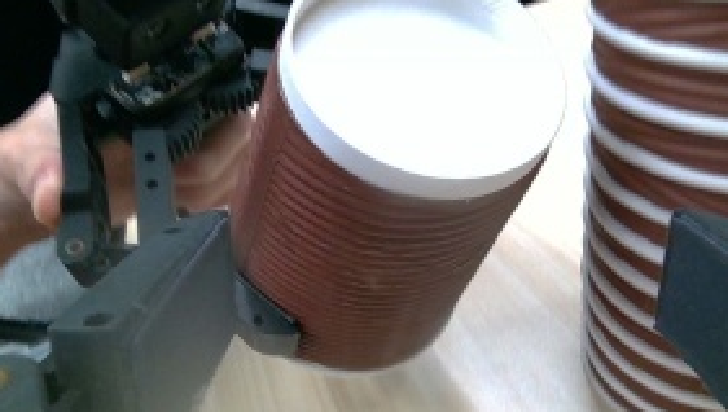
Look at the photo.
### Give the 3D distance separating the surface at x=488, y=130 and the surface at x=643, y=66. Answer in cm.
4.6 cm

### What is the distance between the camera and the surface at x=488, y=130? Answer in cm.
11.7 cm

### How much distance separates the camera from the surface at x=672, y=320? Answer in cm.
9.2 cm

### Length of the straight line joining the surface at x=19, y=172 and the surface at x=711, y=169? Answer in cm.
21.3 cm

### The surface at x=19, y=172 or the surface at x=718, y=351, farther from camera?
The surface at x=19, y=172

### Which is nearer to the camera, would you say: the surface at x=711, y=169 or the surface at x=11, y=180?
The surface at x=711, y=169

### Give me the depth of the surface at x=643, y=66. Answer in cm.
13.0 cm

